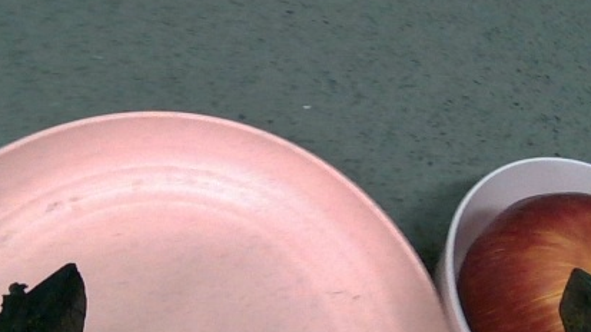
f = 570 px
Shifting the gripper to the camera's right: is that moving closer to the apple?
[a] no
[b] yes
[b] yes
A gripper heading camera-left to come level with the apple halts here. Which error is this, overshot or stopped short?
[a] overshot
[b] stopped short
[a] overshot
